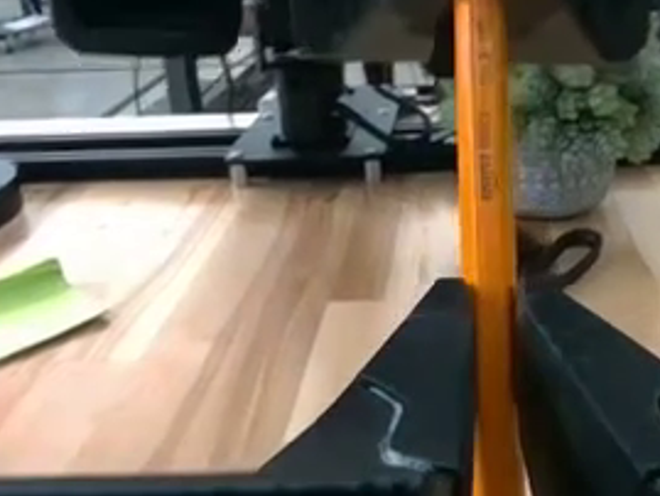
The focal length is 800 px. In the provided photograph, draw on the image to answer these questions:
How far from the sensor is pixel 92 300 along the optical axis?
49.1cm

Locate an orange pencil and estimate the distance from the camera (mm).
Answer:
(484, 202), 106 mm

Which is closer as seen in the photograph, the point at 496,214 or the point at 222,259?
the point at 496,214

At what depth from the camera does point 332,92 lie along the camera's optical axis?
643 millimetres

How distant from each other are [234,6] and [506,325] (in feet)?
0.380

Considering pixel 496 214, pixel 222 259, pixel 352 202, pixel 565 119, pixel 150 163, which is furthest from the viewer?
pixel 150 163

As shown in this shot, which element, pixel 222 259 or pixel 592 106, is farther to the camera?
pixel 222 259

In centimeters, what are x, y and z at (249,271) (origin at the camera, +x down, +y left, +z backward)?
(1.4, 4.9, -51.3)

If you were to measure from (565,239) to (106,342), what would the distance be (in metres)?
0.274

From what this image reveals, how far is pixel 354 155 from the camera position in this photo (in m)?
0.631

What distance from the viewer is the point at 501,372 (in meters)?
0.097

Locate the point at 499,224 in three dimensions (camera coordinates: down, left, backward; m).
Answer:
(-0.003, -0.023, -0.105)

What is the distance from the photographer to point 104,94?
4.190 meters

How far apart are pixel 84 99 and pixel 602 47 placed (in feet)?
13.863

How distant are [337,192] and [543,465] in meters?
0.536

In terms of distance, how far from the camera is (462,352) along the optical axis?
0.265 ft

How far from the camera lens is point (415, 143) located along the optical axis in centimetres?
63.1

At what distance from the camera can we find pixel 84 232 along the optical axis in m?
0.593
